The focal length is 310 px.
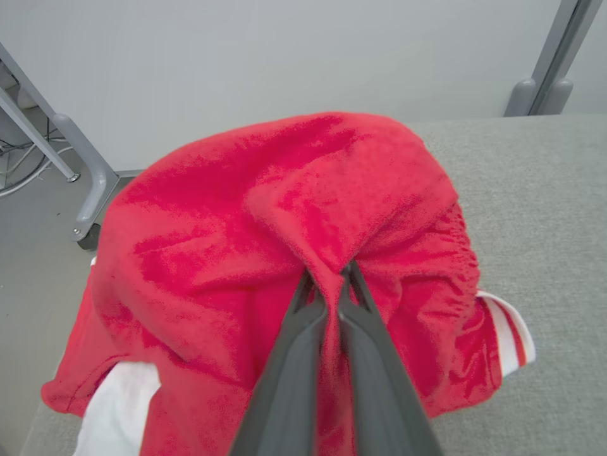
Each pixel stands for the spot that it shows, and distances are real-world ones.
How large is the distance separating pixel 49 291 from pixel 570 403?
89.9cm

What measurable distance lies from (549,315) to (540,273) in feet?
0.098

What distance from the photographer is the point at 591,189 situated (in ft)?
0.721

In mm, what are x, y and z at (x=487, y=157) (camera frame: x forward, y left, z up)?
(263, -165, 64)

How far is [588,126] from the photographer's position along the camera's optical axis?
0.930 ft

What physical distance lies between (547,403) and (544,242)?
107mm

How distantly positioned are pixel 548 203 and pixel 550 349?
0.119 metres

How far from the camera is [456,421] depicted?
0.456 ft

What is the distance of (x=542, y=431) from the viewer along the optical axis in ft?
0.424

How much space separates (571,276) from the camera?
0.573 feet

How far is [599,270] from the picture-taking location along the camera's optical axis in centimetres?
17.4

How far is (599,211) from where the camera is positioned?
0.203 meters

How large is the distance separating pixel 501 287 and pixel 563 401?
6.7 cm

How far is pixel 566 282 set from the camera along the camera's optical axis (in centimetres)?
17.3

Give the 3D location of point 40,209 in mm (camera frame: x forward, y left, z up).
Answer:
(919, 728, 51)

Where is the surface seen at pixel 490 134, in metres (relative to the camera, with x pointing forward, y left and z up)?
(0.289, -0.184, 0.093)

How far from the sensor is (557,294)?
0.169 m
